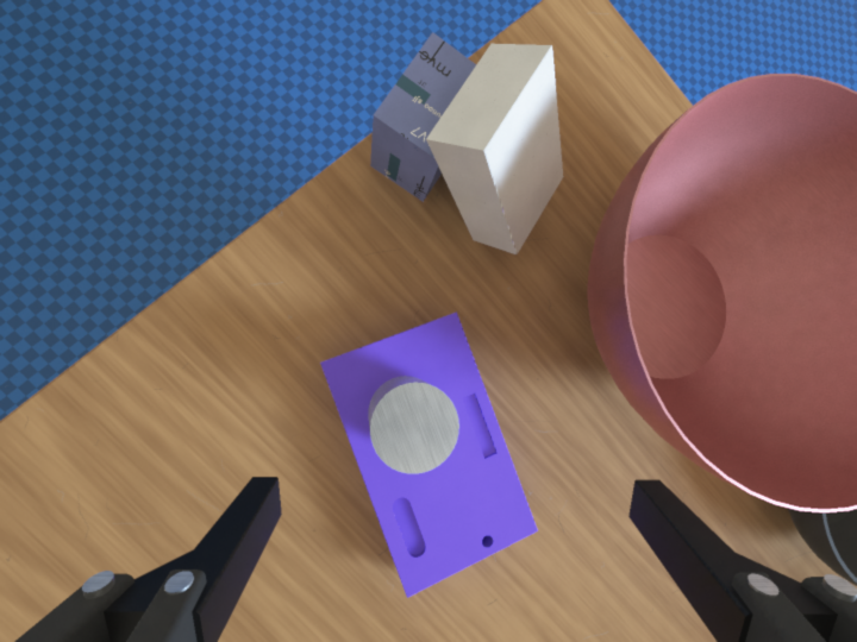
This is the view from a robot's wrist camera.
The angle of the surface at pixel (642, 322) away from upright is 90°.
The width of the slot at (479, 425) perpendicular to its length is 10 mm.
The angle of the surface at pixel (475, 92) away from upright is 53°.
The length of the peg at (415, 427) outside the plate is 47 mm.
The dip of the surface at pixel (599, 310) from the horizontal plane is 71°.
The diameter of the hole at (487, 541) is 8 mm.
